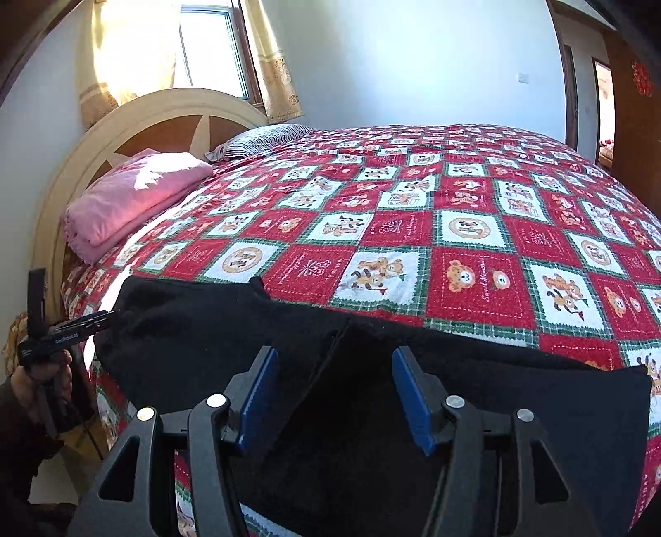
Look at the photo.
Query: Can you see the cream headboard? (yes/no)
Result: yes
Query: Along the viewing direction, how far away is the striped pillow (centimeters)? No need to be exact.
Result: about 115 cm
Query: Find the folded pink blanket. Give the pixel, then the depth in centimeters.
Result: (131, 193), 55 cm
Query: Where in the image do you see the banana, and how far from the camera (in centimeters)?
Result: not in view
